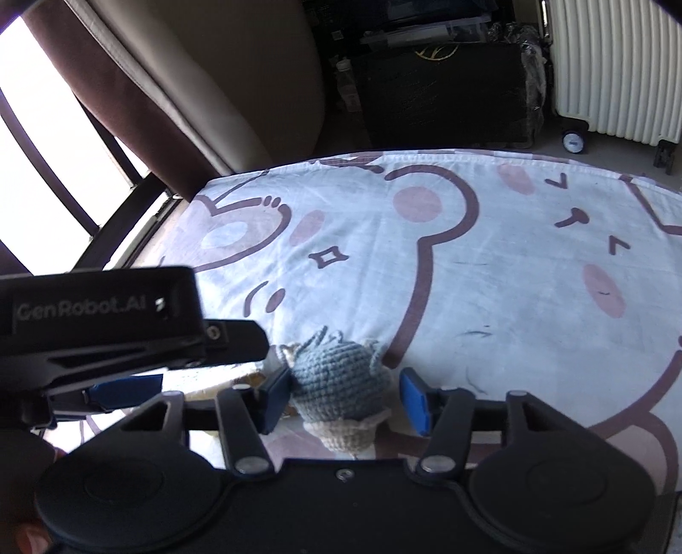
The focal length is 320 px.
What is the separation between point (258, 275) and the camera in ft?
0.92

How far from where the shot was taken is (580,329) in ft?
0.54

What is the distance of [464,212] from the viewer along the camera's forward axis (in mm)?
252

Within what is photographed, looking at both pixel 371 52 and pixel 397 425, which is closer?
pixel 397 425

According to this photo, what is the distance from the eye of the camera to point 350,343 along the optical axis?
13.6cm

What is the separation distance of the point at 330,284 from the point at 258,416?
160 mm

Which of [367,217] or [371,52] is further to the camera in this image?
[371,52]

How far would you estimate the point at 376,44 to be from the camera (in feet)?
1.67

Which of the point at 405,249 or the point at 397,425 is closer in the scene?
the point at 397,425

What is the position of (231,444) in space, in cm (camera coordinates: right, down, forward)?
(-2.6, 3.3, 6.2)

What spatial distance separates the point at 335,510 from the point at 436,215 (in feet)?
0.82

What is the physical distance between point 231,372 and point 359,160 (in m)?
0.28

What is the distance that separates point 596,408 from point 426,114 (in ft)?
1.96

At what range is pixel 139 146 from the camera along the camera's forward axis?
35.6 centimetres

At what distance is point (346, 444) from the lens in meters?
0.13

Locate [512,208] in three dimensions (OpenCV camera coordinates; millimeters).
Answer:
(141, -75, 240)

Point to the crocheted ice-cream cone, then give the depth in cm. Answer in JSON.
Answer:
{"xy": [341, 388], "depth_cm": 12.4}

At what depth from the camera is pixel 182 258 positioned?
349mm
